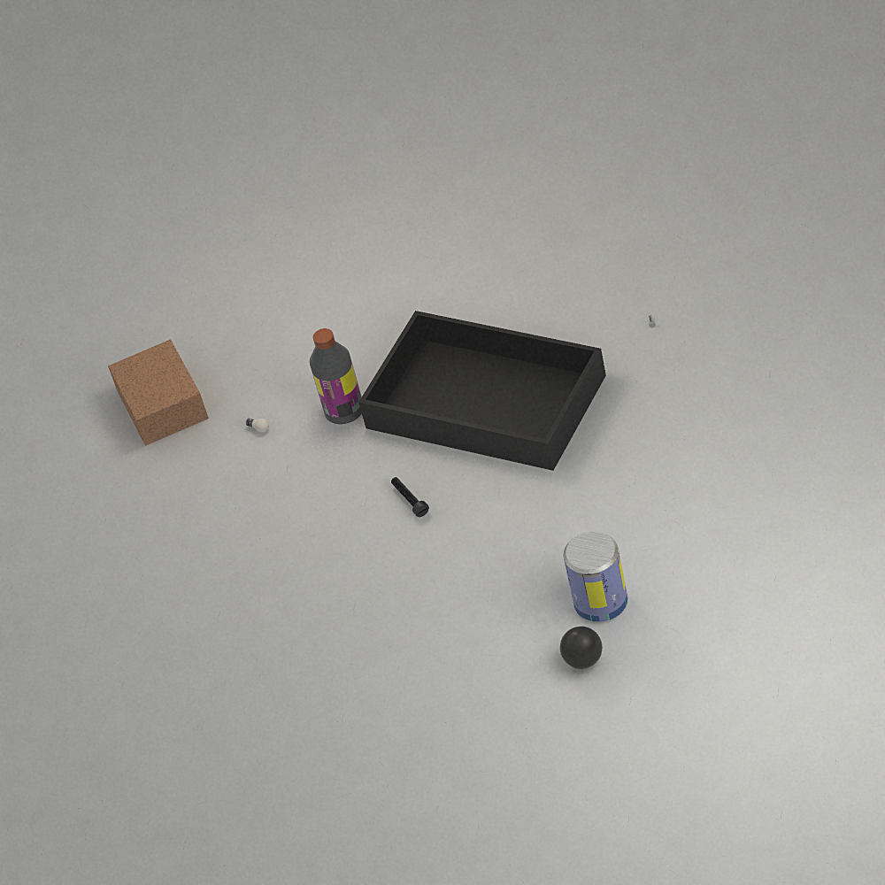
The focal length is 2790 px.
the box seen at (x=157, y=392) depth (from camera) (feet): 13.6
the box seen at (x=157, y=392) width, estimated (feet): 0.3
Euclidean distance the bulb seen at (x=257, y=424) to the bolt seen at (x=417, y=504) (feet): 1.0
